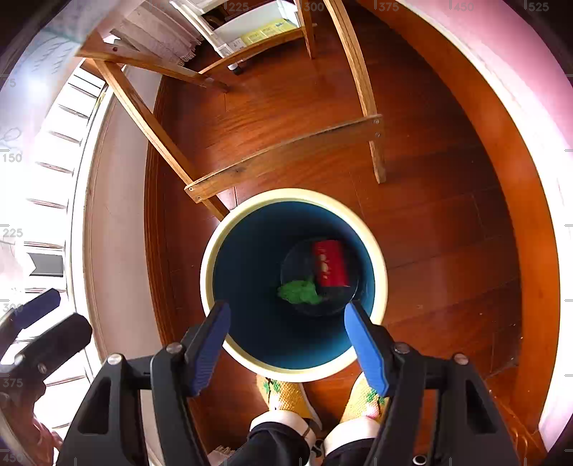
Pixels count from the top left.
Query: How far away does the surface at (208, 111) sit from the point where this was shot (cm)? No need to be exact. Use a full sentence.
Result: From where the picture was taken, the surface at (208, 111) is about 65 centimetres away.
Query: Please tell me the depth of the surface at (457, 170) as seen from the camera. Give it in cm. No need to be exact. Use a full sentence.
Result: From where the picture was taken, the surface at (457, 170) is about 39 centimetres away.
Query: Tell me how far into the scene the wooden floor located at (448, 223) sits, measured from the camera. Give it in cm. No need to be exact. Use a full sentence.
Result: The camera is separated from the wooden floor located at (448, 223) by 40 centimetres.
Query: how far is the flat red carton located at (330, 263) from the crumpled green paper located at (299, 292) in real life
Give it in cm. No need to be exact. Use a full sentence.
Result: A straight line from the crumpled green paper located at (299, 292) to the flat red carton located at (330, 263) would be 9 centimetres long.
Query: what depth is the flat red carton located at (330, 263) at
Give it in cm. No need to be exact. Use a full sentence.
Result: The camera sees the flat red carton located at (330, 263) at a depth of 44 centimetres.
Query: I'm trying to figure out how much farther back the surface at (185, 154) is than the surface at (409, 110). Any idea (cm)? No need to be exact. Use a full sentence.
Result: Along the viewing axis, the surface at (185, 154) lies beyond the surface at (409, 110) by 22 centimetres.
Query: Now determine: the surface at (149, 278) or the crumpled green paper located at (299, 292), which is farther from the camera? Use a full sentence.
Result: In terms of distance to the camera, between the surface at (149, 278) and the crumpled green paper located at (299, 292) the larger belongs to the surface at (149, 278).
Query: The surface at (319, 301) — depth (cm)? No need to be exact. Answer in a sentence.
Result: The distance from the camera to the surface at (319, 301) comes out to 45 centimetres.
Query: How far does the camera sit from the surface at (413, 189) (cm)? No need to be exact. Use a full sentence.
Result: Seen from the camera, the surface at (413, 189) lies at a depth of 43 centimetres.
